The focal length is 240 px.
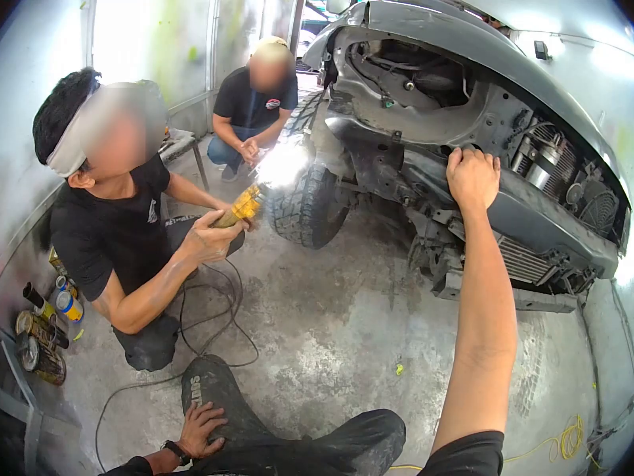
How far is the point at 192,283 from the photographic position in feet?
3.136

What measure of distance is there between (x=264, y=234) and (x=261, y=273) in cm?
22.8

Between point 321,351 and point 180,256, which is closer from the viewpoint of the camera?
point 180,256

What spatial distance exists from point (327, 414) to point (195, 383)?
1.525ft

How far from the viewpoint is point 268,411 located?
2.146ft

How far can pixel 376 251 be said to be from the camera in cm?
126.4

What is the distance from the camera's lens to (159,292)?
0.417m

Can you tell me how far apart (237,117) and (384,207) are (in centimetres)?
97.8

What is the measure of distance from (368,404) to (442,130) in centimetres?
90.0

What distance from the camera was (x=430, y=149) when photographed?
47.1cm

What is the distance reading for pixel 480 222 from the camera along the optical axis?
0.980 feet

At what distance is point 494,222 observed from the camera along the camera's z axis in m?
0.382

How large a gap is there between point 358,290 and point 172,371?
2.863ft

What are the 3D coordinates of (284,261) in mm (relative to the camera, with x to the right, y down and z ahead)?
(-157, 114, 1160)

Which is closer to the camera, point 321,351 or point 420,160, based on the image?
point 420,160

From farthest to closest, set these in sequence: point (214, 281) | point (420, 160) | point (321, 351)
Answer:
point (214, 281), point (321, 351), point (420, 160)

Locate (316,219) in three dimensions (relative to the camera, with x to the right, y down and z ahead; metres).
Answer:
(-0.001, -0.067, 0.871)

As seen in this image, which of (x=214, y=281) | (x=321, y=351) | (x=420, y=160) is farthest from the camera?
(x=214, y=281)

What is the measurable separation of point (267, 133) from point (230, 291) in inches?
30.28

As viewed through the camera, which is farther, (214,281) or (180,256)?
(214,281)

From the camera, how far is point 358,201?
3.588 feet

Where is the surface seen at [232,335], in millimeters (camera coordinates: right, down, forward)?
(-324, 372, 840)

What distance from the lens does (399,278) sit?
1.159m
